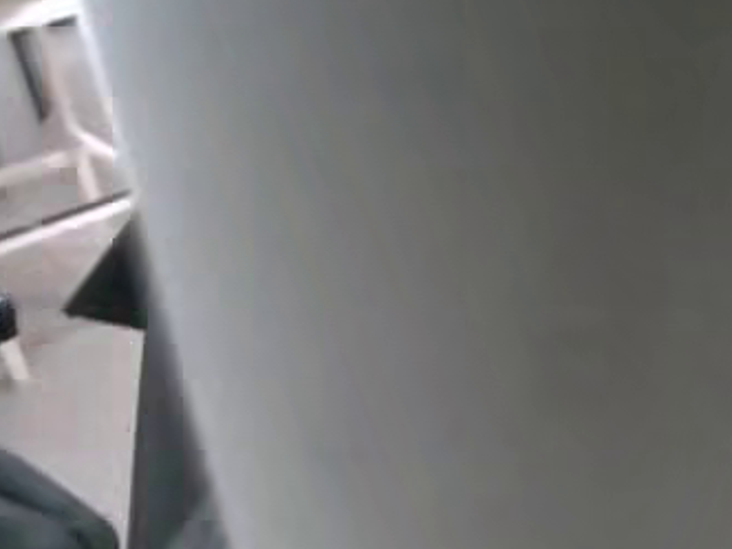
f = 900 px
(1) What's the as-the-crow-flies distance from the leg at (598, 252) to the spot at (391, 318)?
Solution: Somewhere around 0.012 meters.
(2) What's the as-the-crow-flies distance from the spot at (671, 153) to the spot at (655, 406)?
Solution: Somewhere around 0.014 meters.
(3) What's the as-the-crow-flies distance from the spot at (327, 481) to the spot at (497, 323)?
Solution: Somewhere around 0.017 meters.
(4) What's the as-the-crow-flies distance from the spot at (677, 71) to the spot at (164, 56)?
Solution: Somewhere around 0.027 meters.
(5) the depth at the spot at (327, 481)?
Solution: Looks like 0.056 meters.
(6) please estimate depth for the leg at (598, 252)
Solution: 0.044 meters, roughly.
